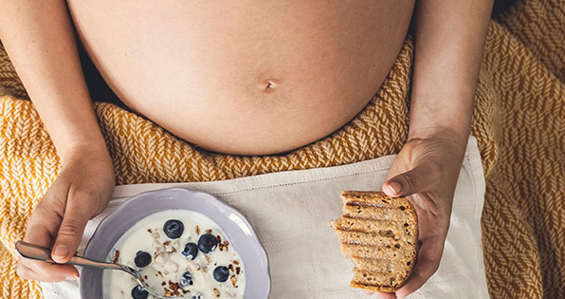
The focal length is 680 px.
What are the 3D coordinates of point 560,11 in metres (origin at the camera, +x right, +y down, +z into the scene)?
(0.48, -0.24, 1.18)

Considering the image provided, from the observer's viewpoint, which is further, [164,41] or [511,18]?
[511,18]

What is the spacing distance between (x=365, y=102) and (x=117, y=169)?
0.35 m

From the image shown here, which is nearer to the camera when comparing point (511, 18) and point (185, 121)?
point (185, 121)

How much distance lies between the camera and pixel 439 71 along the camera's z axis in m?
0.96

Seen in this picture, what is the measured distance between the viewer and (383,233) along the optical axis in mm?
791

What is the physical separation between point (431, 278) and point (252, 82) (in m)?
0.36

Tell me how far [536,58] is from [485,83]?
150 millimetres

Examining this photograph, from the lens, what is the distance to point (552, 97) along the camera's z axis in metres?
1.13

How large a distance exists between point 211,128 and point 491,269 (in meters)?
0.47

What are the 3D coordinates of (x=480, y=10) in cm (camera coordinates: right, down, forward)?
(28, -20, 97)

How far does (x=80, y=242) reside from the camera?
2.61 ft

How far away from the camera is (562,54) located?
3.91 feet

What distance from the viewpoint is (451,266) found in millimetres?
923

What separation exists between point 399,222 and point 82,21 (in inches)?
19.5

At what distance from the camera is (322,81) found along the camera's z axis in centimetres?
87

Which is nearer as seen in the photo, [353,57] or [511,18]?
[353,57]

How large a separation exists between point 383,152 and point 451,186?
10cm

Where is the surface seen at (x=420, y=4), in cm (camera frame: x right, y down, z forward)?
(20, -21, 100)

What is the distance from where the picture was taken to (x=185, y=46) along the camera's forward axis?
83 cm

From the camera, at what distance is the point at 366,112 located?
0.94m
